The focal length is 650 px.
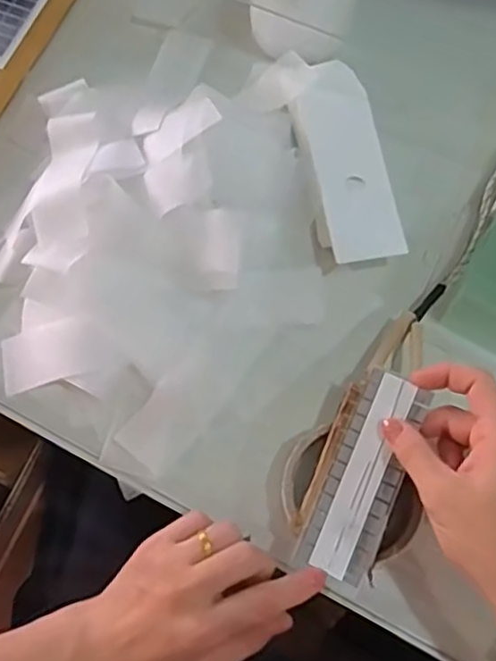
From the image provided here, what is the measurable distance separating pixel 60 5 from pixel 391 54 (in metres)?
0.30

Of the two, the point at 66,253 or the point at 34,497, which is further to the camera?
the point at 34,497

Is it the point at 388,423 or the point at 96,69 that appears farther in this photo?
the point at 96,69

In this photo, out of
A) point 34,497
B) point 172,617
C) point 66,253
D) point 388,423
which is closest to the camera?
point 172,617

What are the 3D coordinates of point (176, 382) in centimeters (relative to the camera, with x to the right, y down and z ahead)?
(-5.0, 3.6, 46.1)

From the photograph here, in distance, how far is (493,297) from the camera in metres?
0.48

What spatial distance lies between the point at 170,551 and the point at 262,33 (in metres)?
0.41

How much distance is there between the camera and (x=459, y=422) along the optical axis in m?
0.41

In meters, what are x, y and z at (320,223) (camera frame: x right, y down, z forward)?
(0.055, -0.081, 0.491)

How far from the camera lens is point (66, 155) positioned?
496 millimetres

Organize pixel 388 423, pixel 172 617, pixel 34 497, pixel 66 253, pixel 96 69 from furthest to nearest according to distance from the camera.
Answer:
pixel 34 497
pixel 96 69
pixel 66 253
pixel 388 423
pixel 172 617

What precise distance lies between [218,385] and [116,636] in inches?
6.56

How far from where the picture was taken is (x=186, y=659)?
388 millimetres

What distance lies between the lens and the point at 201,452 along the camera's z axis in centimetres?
46.6

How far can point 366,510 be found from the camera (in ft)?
1.37

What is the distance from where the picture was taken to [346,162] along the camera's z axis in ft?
1.63

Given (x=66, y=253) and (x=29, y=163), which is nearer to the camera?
(x=66, y=253)

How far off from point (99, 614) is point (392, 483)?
0.632 feet

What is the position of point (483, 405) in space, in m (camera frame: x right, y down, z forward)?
(0.135, 0.042, 0.387)

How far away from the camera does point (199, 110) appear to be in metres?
0.48

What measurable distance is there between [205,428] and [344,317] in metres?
0.13

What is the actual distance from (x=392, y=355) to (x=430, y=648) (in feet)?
0.60

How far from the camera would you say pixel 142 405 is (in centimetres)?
45.7
